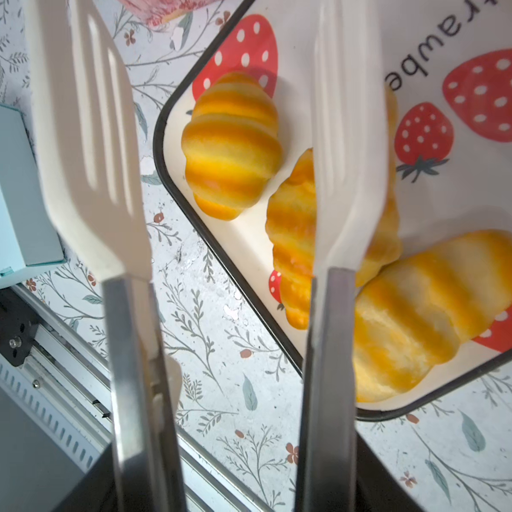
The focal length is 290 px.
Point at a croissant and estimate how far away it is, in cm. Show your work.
Pixel: (231, 148)
Endpoints: (183, 151), (278, 140)
Apparent span = √((278 − 183)² + (151 − 140)²) = 96 px
True span ≈ 6.2 cm
Distance from the camera = focal length × true span / apparent span = 290 × 6.2 / 96 = 18.7 cm
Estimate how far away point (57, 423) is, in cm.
32.6
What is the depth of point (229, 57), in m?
0.207
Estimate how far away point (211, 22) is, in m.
0.218
